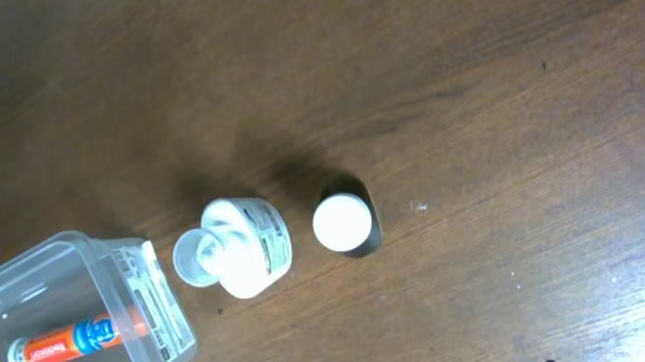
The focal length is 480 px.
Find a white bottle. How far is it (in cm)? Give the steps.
Location: (234, 253)
Edges: (232, 200), (232, 293)
Size in the image = 293 − 200 = 93 px
Actual size ≈ 5.5 cm
Depth = focal length × actual size / size in the image = 480 × 5.5 / 93 = 28.4 cm
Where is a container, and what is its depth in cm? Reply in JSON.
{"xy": [102, 291], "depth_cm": 30.4}
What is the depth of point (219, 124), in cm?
38.2
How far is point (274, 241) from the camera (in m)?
0.319
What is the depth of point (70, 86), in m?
0.416
